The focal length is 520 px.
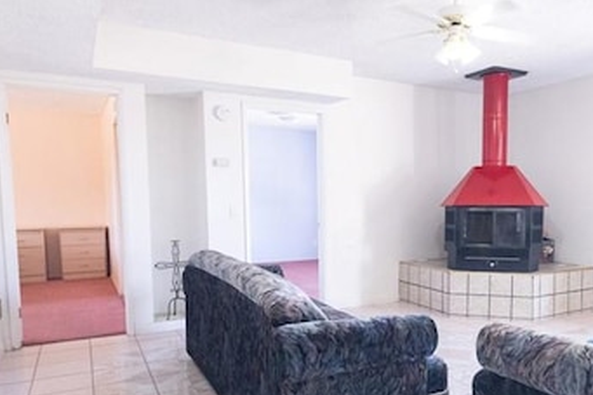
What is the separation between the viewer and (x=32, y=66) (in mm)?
4112

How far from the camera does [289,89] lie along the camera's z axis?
180 inches

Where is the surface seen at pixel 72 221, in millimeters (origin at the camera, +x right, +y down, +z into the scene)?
(-3003, 379, 7745)

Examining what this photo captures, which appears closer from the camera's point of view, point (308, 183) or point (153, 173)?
point (153, 173)

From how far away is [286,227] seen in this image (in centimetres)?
922

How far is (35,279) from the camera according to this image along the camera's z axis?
7.23 meters

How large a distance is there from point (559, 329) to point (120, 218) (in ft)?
12.7

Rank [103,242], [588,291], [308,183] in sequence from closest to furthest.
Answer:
[588,291], [103,242], [308,183]

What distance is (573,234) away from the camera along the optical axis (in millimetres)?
4997

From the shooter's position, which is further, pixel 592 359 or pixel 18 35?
pixel 18 35

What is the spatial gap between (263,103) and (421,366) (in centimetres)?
327

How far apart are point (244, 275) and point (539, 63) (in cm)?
347

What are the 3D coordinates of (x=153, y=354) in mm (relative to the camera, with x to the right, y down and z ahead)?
(-1027, 1173, 3967)

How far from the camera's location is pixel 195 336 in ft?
11.8

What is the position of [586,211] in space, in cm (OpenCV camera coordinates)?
(295, 13, 484)

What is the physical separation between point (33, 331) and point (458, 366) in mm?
3616

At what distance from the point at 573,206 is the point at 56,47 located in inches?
183

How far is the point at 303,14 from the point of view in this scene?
11.8 feet

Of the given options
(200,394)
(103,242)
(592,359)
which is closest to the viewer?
(592,359)

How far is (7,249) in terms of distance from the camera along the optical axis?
4.26 meters

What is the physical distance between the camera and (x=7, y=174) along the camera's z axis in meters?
4.30

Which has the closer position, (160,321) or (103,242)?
(160,321)

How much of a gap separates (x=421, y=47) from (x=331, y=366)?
301 centimetres
